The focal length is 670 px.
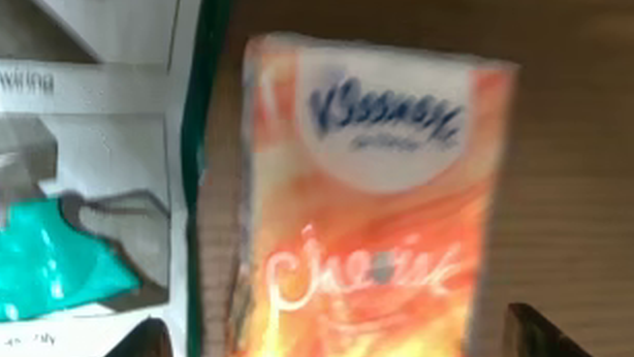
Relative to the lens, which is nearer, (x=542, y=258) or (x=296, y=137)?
(x=296, y=137)

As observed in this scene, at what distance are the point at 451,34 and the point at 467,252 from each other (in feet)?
0.17

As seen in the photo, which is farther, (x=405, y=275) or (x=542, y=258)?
(x=542, y=258)

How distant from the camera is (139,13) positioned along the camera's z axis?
12.4 cm

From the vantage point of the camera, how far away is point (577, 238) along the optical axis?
0.18m

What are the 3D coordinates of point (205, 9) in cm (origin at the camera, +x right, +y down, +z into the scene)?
(-2.3, -3.4, 13.4)

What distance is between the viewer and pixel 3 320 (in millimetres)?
125

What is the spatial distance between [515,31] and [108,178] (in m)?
0.10

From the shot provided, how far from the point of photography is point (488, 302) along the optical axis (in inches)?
7.00

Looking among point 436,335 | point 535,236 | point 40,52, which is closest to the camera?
point 40,52

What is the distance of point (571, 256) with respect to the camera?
18.2 cm

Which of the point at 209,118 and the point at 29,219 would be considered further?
the point at 209,118

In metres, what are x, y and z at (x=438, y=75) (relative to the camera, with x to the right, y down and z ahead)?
(0.023, -0.020, 0.126)

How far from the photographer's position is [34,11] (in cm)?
11.3

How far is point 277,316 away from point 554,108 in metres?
0.09

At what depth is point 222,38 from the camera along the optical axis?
140 millimetres

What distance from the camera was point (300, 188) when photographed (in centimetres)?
12.2

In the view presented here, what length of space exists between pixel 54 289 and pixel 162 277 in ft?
0.07

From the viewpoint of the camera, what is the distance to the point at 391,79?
0.12 m

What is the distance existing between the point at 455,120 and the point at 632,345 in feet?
0.36

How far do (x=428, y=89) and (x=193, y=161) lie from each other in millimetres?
52

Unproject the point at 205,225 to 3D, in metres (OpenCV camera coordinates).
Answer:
(-0.025, 0.010, 0.151)

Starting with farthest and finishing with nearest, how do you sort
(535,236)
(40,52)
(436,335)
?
(535,236) → (436,335) → (40,52)
